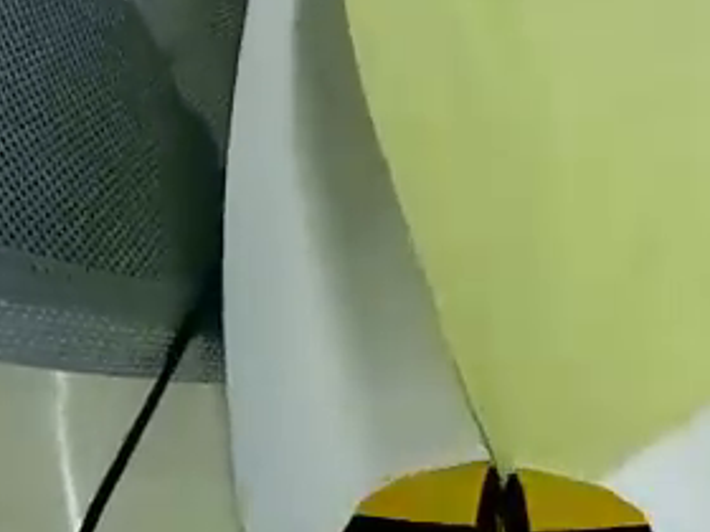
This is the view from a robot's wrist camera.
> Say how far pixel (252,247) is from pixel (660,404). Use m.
Roughly 0.186 m.
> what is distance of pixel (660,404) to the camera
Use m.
That's 0.194 m.
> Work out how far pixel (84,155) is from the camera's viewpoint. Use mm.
Around 196 mm.
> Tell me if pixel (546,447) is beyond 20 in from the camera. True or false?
False.
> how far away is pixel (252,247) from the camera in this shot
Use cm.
22.8 cm.
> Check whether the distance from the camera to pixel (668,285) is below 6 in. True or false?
False.
